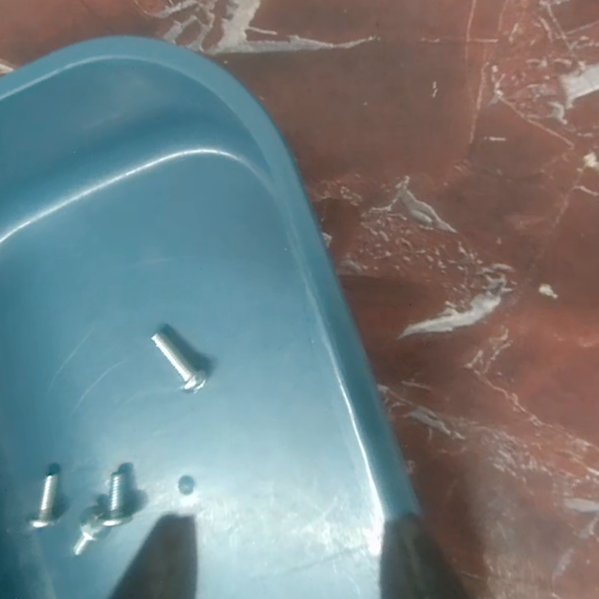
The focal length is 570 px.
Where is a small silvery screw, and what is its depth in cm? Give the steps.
Pixel: (194, 375)
Edges: (155, 333), (201, 387)
Size in the image = sqrt((201 - 155)**2 + (387 - 333)**2) = 71 px
Actual size ~ 2.4 cm
Depth = focal length * actual size / size in the image = 570 * 2.4 / 71 = 19.3 cm
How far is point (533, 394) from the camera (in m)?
0.181
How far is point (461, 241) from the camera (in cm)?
18.7
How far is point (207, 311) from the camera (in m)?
0.201
